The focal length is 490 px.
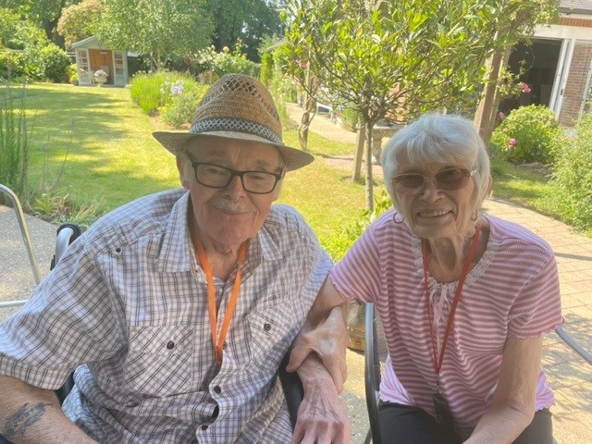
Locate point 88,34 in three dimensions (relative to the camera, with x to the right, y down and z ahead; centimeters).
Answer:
(-1299, -1172, 3069)

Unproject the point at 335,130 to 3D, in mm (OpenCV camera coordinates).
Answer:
(1048, -2428, 13070)

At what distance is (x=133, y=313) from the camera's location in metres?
1.32

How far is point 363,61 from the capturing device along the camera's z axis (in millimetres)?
2975

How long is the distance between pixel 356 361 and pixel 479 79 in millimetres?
1913

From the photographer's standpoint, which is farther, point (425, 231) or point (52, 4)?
point (52, 4)

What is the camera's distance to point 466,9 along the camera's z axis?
266cm

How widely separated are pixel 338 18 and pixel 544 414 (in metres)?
2.59

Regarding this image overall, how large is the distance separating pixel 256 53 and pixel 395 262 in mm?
37218

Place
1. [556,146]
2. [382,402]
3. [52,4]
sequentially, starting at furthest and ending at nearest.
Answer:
[52,4] > [556,146] > [382,402]

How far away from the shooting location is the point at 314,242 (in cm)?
171

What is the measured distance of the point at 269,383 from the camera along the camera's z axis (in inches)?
62.2

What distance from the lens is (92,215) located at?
17.2 feet

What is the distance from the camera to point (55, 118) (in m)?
12.8

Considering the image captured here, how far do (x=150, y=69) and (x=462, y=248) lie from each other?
966 inches

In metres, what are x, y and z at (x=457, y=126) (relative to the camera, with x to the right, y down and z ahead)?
(0.50, -0.29, 1.50)

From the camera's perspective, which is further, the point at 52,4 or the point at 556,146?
the point at 52,4

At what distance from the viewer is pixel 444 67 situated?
294 cm

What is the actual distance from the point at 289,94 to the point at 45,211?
9.81 m

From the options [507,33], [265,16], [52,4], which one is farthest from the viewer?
[265,16]

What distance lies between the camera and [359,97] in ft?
10.6

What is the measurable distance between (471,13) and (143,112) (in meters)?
13.3
